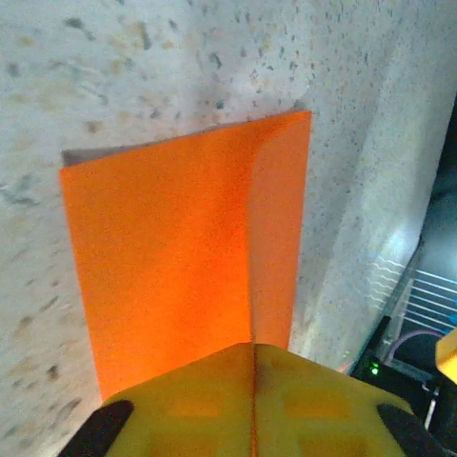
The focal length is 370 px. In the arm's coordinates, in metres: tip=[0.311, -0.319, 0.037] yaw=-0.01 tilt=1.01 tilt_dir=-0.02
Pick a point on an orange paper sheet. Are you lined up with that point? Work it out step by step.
Orange paper sheet: pixel (186, 224)
Spot straight below the gripper: (181, 328)
Offset right in the image ≈ 0.005 m
Offset up in the image ≈ 0.030 m
Image right, in the arm's axes = (cos(yaw), sin(yaw)) = (cos(-0.01), sin(-0.01)) = (1.000, -0.010)
Image up, in the arm's axes = (-sin(yaw), cos(yaw)) = (0.010, 1.000)
Move = offset right · image right + offset up · image up = 0.005 · (1.000, -0.010) + 0.030 · (0.010, 1.000) = (0.005, 0.030) m
New position = tip + move = (0.311, -0.319) + (0.005, 0.030) = (0.316, -0.289) m
Distance to move = √(0.005² + 0.030²) = 0.030 m
Lined up (within 0.02 m)? 0.030 ≥ 0.02, so no
